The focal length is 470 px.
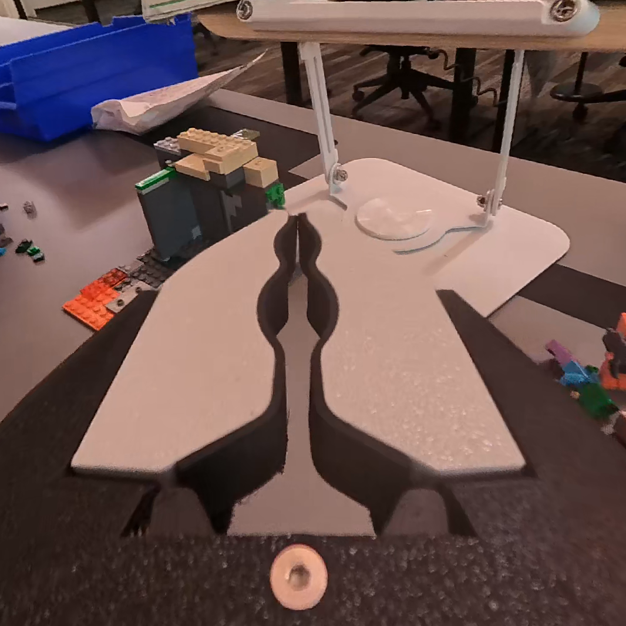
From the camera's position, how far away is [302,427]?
0.260 meters

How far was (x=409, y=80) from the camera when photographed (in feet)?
7.405

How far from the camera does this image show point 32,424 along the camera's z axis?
0.235 feet

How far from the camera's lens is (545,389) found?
79 mm

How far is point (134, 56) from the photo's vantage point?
601 mm

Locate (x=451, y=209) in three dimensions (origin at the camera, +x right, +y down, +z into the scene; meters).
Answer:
(0.116, -0.091, 0.391)

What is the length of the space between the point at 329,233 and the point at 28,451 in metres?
0.073

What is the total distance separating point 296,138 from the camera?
0.542 m

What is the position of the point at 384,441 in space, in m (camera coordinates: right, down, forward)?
(0.010, 0.017, 0.071)

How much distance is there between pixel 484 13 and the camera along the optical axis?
8.81 inches

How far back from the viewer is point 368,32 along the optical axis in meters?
0.265

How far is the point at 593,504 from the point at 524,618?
0.020 meters

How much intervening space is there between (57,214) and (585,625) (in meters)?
0.504

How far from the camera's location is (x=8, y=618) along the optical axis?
0.051 m

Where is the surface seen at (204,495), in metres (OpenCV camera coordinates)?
(-0.016, 0.025, 0.072)
